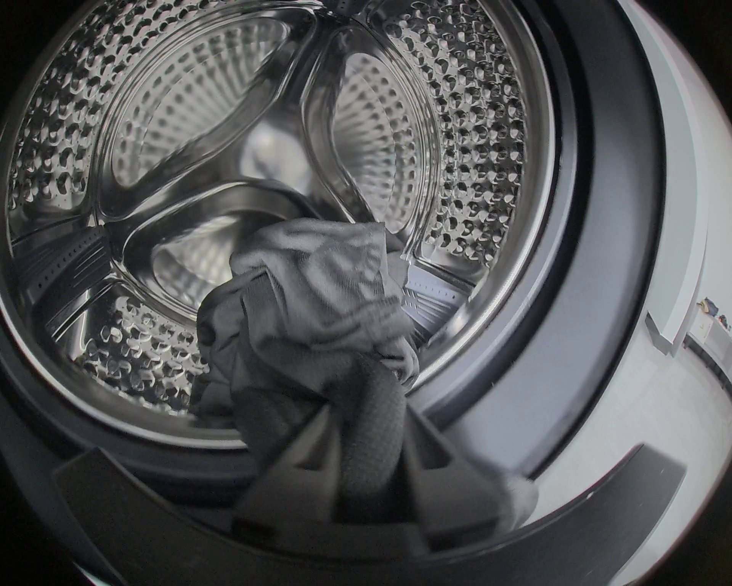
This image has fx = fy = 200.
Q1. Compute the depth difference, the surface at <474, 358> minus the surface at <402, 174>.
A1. approx. -21.3 cm

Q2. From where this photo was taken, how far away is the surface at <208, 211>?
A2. approx. 16.8 cm

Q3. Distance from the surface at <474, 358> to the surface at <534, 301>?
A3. approx. 5.0 cm

